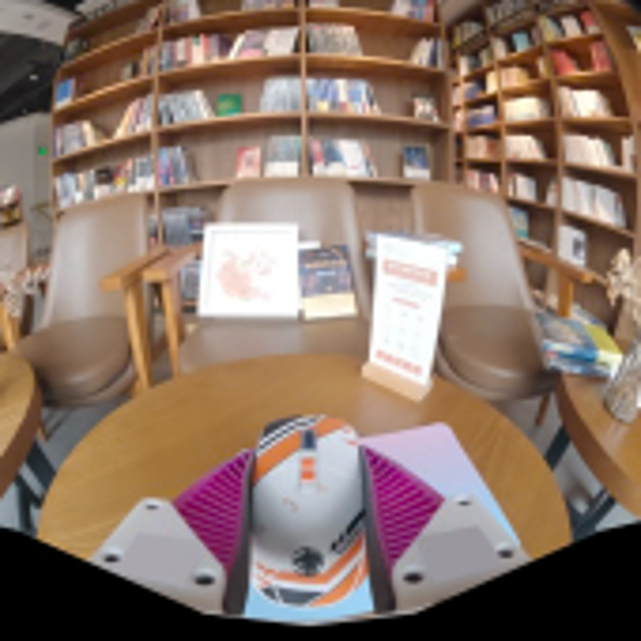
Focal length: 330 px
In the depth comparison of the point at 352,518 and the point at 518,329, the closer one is the point at 352,518.
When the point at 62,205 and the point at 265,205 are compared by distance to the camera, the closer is the point at 265,205.
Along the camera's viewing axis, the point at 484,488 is 28.9 cm out.
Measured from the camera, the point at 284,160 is 164.3 cm away.
